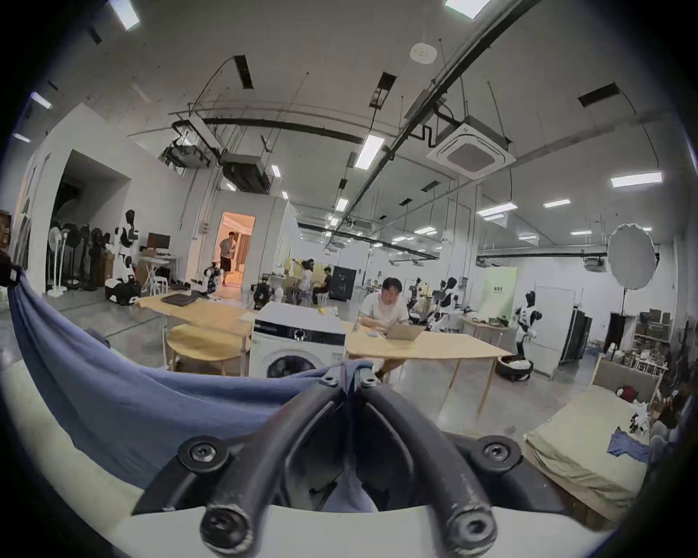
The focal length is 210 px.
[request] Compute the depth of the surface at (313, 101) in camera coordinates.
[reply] Approx. 2.99 metres
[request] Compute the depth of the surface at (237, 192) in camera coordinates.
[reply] Approx. 5.35 metres
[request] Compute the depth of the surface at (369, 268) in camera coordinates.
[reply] Approx. 8.05 metres
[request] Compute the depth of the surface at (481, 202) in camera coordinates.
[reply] Approx. 6.01 metres
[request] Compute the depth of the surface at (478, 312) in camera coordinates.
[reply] Approx. 4.39 metres
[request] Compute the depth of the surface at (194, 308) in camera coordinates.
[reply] Approx. 1.25 metres
